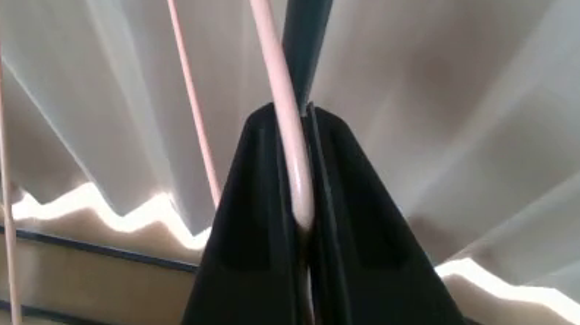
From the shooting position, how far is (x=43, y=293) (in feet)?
3.296

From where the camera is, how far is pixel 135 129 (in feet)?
2.374

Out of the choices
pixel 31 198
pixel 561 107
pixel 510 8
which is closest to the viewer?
pixel 510 8

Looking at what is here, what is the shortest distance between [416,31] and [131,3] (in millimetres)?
290

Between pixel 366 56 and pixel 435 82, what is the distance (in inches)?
3.74

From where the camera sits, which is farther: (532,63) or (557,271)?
(557,271)

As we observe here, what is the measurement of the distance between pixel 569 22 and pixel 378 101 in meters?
0.219

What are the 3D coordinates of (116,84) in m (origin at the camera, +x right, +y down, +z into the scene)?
(-0.226, -0.102, 0.601)

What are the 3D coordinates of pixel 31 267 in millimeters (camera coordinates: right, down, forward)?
(-572, 232, 1020)

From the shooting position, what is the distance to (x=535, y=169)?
2.504 ft

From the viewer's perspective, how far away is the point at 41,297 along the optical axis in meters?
1.000

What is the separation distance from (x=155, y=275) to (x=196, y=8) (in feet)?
2.405

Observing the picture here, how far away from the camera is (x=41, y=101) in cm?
65.1

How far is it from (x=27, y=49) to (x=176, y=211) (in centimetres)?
60.3

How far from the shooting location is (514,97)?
0.582m

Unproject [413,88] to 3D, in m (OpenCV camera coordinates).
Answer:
(0.146, -0.089, 0.574)

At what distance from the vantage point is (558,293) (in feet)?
3.818

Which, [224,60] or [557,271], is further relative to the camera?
[557,271]

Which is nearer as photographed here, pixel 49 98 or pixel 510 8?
pixel 510 8

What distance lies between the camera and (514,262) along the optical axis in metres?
1.099

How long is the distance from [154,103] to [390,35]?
334 mm

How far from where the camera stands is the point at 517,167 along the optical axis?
0.760 meters

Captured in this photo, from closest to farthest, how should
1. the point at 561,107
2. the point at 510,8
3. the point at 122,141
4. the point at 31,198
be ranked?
the point at 510,8 < the point at 561,107 < the point at 122,141 < the point at 31,198
